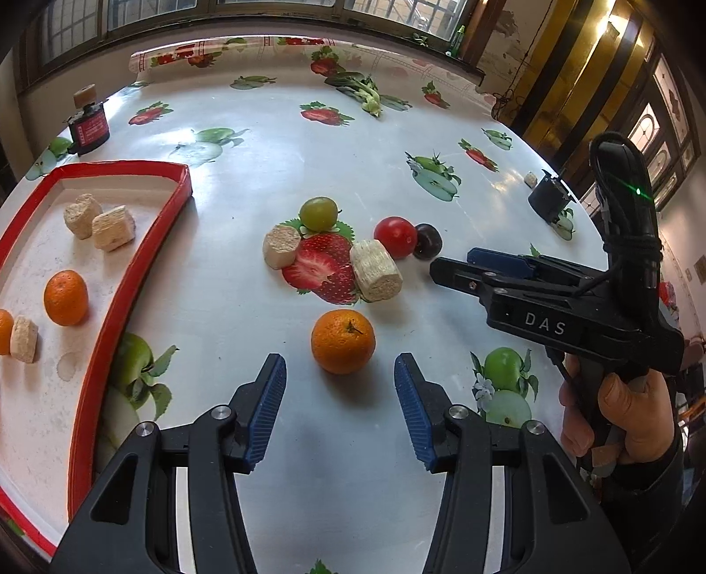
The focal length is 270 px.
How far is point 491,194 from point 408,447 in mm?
329

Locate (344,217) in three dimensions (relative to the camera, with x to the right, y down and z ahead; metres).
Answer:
(0.005, -0.060, 0.218)

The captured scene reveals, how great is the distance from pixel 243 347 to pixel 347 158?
22.0cm

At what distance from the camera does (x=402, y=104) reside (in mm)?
429

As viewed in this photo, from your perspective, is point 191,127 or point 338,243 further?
point 191,127

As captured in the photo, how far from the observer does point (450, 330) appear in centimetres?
18.3

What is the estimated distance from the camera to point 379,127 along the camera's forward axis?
13.16 inches

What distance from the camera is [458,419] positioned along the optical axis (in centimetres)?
7.2

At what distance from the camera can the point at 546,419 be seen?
159 mm

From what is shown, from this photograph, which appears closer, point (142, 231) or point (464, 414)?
point (464, 414)

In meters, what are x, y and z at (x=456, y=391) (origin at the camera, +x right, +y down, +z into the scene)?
(0.077, 0.067, 0.159)

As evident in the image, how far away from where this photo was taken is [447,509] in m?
0.042

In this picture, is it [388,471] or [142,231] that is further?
[142,231]

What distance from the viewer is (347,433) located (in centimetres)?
13.4

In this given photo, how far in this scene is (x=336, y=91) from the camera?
0.396m

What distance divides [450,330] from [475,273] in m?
0.051

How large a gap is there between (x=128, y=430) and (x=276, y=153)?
26.7cm

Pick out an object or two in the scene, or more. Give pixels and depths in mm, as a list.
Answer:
- red tray [146,247]: 135 mm
- loose tangerine [343,341]: 132 mm
- table [336,168]: 253 mm
